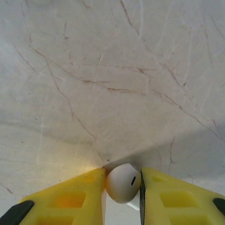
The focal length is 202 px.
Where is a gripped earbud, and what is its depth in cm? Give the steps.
Position in the image: (123, 181)
Opposite edges: (121, 203), (124, 164)
Span in the image = √((124 − 121)² + (203 − 164)²) = 39 px
True span ≈ 1.8 cm
Depth = focal length × true span ÷ span in the image = 202 × 1.8 ÷ 39 = 9.3 cm
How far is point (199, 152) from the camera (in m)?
0.09
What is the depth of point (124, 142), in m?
0.08
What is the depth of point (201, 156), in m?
0.09
